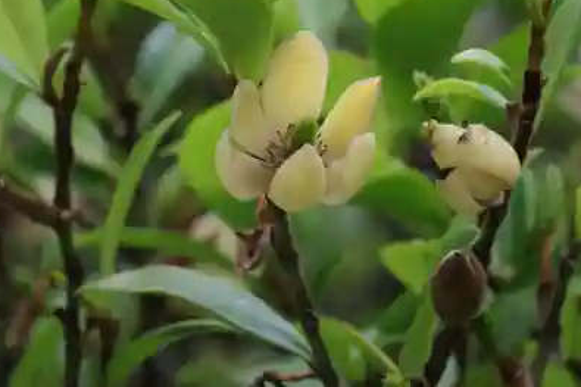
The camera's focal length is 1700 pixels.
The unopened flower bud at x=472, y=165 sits 0.319 metres from the camera.
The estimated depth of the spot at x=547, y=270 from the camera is 0.376 metres.
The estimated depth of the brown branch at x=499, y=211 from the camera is 0.329 metres.
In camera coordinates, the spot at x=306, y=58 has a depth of 0.322 metres.
